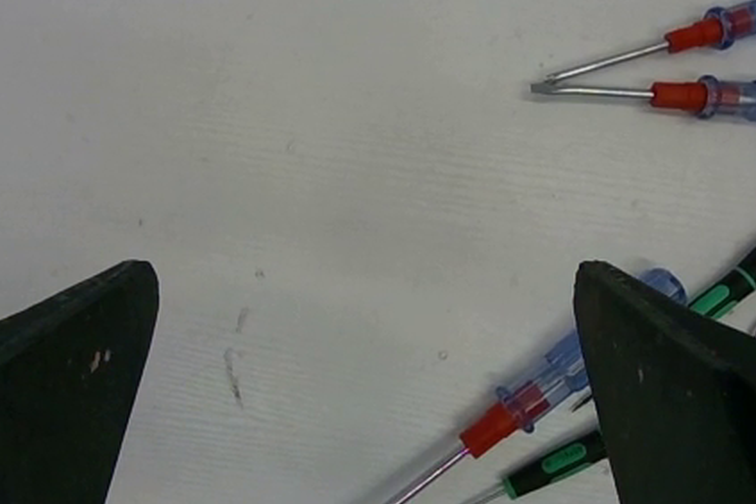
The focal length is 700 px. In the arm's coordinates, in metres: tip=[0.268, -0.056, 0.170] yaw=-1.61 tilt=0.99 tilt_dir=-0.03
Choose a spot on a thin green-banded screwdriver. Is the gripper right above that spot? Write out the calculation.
Thin green-banded screwdriver: at (574, 456)
Where the gripper would land: (382, 275)
Gap right in the image ≈ 0.084 m
Gap up in the image ≈ -0.080 m
Image right, in the arm's axes = (cos(yaw), sin(yaw)) = (cos(-1.61), sin(-1.61)) = (-0.039, -0.999)
Image up, in the arm's axes = (-sin(yaw), cos(yaw)) = (0.999, -0.039)
Move = gap right × image right + gap up × image up = 0.084 × (-0.039, -0.999) + (-0.080) × (0.999, -0.039) = (-0.083, -0.081) m
New position = tip + move = (0.268, -0.056) + (-0.083, -0.081) = (0.185, -0.137) m
Distance to move = √((-0.083)² + (-0.081)²) = 0.116 m
Lined up (within 0.02 m)? 0.116 ≥ 0.02, so no
